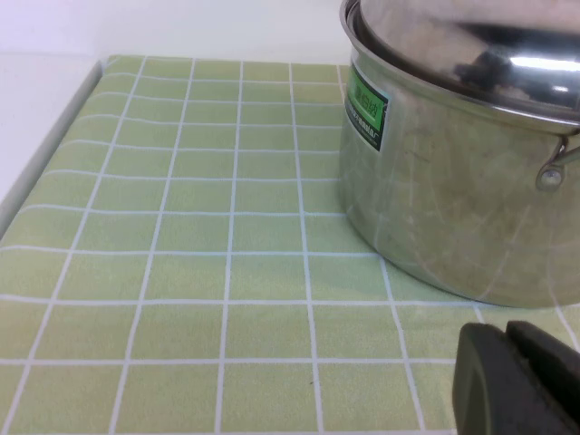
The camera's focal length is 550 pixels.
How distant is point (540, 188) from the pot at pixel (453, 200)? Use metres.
0.046

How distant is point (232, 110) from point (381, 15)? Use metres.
0.254

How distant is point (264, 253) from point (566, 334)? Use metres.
0.196

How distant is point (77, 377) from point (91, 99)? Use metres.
0.334

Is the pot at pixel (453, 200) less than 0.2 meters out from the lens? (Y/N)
N

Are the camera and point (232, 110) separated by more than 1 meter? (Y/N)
N

